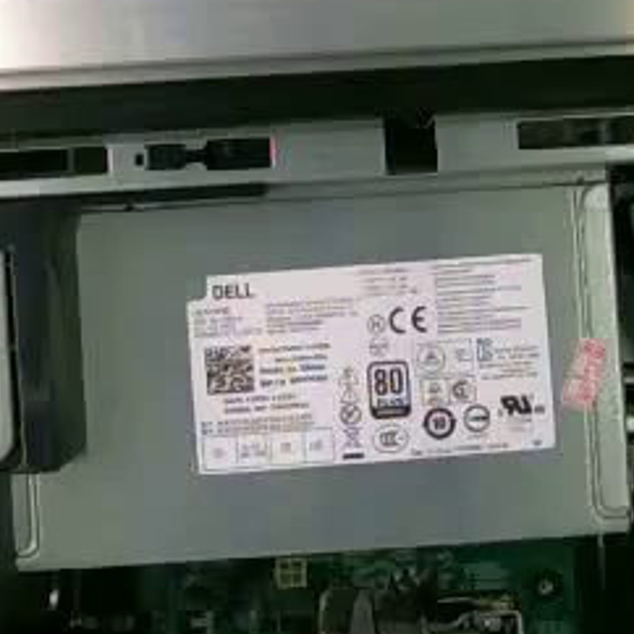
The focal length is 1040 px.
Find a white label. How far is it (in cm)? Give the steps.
Position in the image: (412, 357)
Edge pixels: (193, 378), (548, 350)
Size in pixels = sqrt((548 - 193)^2 + (378 - 350)^2) = 356 px
Physical size ≈ 7.7 cm
Distance = focal length * physical size / size in pixels = 1040 * 7.7 / 356 = 22.5 cm
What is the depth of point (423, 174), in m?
0.22
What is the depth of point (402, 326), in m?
0.23
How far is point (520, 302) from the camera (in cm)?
22.5
